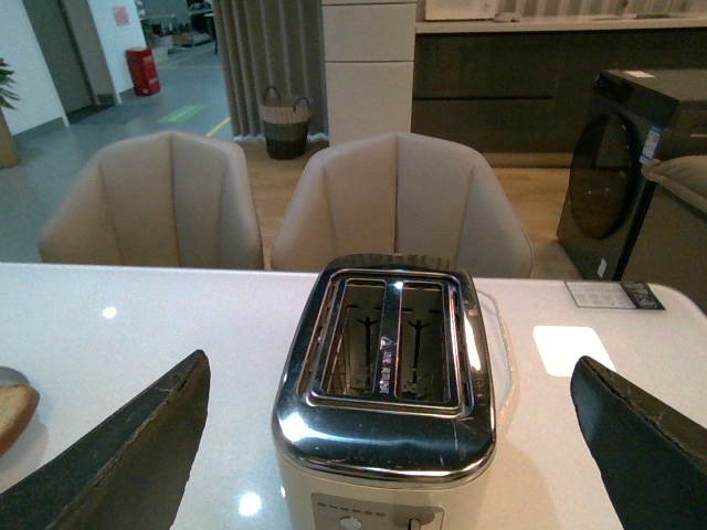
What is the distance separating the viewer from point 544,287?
29.05 inches

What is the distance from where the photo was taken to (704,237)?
1.342 meters

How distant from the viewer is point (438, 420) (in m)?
0.283

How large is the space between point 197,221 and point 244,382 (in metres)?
0.517

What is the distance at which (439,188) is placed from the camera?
0.895 metres

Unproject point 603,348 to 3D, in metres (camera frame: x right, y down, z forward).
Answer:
(0.352, 0.111, 0.614)

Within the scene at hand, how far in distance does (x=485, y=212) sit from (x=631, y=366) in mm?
382

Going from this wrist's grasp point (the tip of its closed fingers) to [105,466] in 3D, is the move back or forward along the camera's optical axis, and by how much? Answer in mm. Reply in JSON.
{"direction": "back", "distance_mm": 35}

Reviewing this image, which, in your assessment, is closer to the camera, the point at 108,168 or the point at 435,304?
the point at 435,304

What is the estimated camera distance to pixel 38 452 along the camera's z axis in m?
0.480

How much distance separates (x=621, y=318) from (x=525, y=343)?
0.577ft

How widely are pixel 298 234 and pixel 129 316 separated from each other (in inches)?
12.69

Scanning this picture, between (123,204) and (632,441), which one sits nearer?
(632,441)

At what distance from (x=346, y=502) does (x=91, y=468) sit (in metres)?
0.240

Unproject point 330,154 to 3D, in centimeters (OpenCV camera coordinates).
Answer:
(-4.5, -23.4, 88.7)

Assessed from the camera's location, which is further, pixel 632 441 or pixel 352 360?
pixel 352 360

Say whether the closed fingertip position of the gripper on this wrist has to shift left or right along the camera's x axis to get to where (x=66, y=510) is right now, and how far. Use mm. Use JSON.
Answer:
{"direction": "left", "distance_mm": 46}

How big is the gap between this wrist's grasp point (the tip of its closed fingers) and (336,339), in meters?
0.263

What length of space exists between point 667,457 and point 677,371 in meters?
0.641

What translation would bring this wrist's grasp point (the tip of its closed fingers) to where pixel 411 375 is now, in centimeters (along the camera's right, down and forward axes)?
(5.4, 9.1, 36.8)

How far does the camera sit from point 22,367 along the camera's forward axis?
1.949 feet

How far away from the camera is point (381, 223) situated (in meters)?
0.927

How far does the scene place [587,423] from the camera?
3.69 inches

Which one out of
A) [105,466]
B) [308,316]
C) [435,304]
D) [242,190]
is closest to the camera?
[105,466]

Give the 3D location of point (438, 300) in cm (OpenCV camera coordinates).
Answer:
(8.1, 3.0, 42.1)

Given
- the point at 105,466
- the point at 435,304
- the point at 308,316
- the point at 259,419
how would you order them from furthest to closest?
the point at 259,419 → the point at 435,304 → the point at 308,316 → the point at 105,466

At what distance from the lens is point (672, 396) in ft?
1.784
